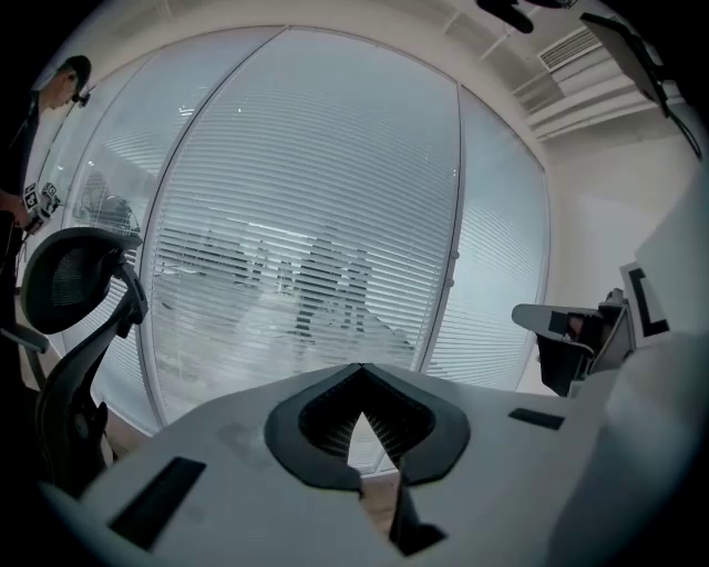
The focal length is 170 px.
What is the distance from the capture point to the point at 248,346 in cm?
43.4

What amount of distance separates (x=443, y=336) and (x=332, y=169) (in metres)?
0.703

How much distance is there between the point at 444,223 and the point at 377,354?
52.9 cm

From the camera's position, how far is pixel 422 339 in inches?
22.32

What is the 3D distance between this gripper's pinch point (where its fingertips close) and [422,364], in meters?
0.590

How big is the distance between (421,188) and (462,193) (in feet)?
0.687

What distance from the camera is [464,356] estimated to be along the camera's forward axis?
63.8 centimetres

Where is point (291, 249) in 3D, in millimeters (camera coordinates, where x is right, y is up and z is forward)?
(-182, 93, 449)

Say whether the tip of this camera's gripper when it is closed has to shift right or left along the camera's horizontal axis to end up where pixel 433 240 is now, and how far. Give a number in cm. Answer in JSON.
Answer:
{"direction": "right", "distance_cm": 26.3}

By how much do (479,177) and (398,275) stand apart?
0.632 m

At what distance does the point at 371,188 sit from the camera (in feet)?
1.589

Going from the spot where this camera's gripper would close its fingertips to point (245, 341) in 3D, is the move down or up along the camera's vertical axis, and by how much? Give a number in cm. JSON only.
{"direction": "down", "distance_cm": 12.3}

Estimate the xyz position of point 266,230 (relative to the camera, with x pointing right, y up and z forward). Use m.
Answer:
(-0.254, 0.146, 0.428)

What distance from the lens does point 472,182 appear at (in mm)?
582

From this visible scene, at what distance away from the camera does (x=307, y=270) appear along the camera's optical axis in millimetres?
462

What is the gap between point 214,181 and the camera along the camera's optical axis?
1.213 feet

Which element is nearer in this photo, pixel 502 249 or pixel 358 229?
pixel 358 229

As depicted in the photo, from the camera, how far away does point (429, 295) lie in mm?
560

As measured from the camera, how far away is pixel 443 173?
543 mm

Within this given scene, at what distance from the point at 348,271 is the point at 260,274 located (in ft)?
0.827

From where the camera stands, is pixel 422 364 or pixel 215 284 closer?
pixel 215 284

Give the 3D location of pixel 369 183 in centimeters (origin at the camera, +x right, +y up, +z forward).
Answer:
(4.0, 31.4, 48.1)

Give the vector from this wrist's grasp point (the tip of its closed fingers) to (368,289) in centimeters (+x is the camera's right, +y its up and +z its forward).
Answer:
(2.8, 3.2, 39.8)

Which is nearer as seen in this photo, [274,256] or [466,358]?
[274,256]

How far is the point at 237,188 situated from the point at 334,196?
291 mm
